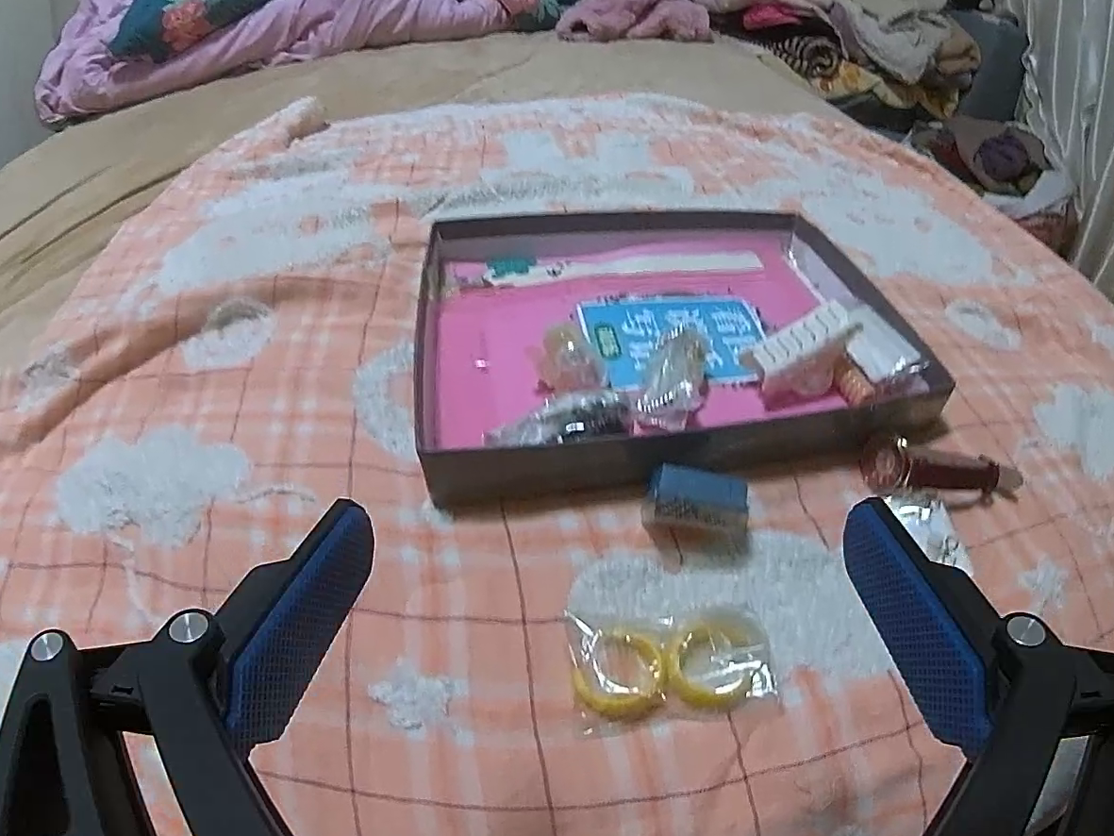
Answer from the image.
* **true width of the small blue box:** 1.0 inches.
* **peach cloud-pattern blanket position in the image:** [180, 464]
* **maroon-strapped watch (x, y):** [936, 472]
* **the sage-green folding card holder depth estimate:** No sage-green folding card holder visible.
